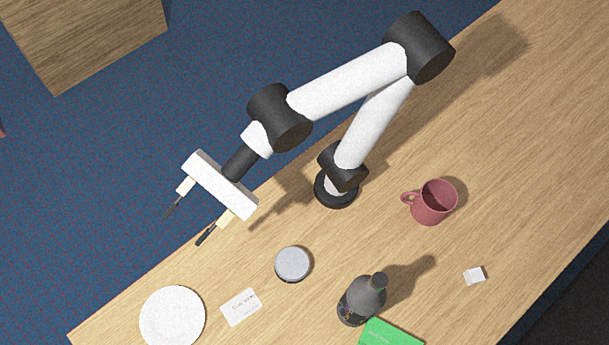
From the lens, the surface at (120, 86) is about 237.1 centimeters away.
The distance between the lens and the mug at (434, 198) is 130.4 centimeters.
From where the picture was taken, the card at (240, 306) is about 115.2 centimeters away.
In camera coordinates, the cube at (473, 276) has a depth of 119.3 centimeters.
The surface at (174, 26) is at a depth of 254.9 centimeters.
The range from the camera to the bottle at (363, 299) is 96.5 centimeters.
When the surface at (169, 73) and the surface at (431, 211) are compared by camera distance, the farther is the surface at (169, 73).
